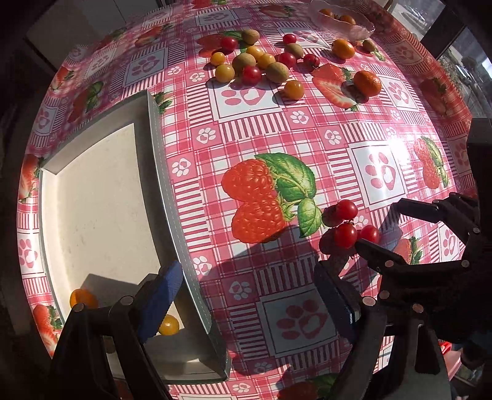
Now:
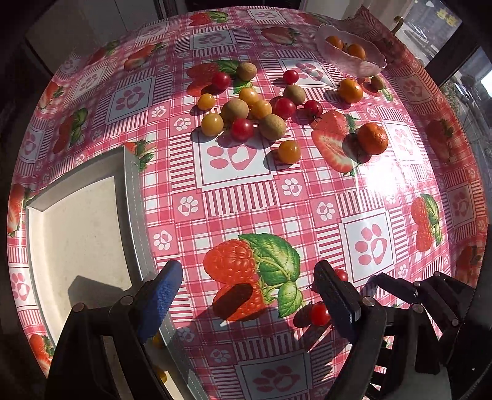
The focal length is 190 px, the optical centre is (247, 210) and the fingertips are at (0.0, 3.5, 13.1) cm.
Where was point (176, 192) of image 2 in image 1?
[194, 126]
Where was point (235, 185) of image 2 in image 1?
[248, 116]
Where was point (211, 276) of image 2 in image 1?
[229, 194]
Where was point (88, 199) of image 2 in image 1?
[106, 148]
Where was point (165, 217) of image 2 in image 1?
[184, 147]
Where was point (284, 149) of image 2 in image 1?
[290, 85]
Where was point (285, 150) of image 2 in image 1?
[290, 87]
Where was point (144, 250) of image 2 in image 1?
[165, 177]
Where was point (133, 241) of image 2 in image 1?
[156, 168]
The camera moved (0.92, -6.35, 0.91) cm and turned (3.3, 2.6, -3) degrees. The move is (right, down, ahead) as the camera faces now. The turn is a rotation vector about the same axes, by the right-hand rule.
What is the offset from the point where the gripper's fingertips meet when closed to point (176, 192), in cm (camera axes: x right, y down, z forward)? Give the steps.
Match in image 1: (194, 126)
Lens distortion: too large to triangulate
Depth ~ 17.4 cm
Right of the camera ~ -6.9 cm
Down from the camera ~ -1.7 cm
Offset = (right, down, depth) - fingertips = (-6.9, -1.7, 17.4) - (0.0, 3.5, 13.1) = (-6.9, -5.2, 4.3) cm
If I closed now, would that point be between the fingertips? no
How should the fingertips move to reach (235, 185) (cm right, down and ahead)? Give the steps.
Match in image 1: (248, 116)
Lens distortion: too large to triangulate
Depth ~ 17.6 cm
Right of the camera = (x - centre x) * depth / focal length = (235 - 247) * 17.6 / 190 = -1.1 cm
Down from the camera = (y - centre y) * depth / focal length = (185 - 210) * 17.6 / 190 = -2.3 cm
Offset = (right, down, depth) - fingertips = (-1.1, -2.3, 17.6) - (0.0, 3.5, 13.1) = (-1.1, -5.8, 4.5) cm
If I closed now, would that point be between the fingertips? no
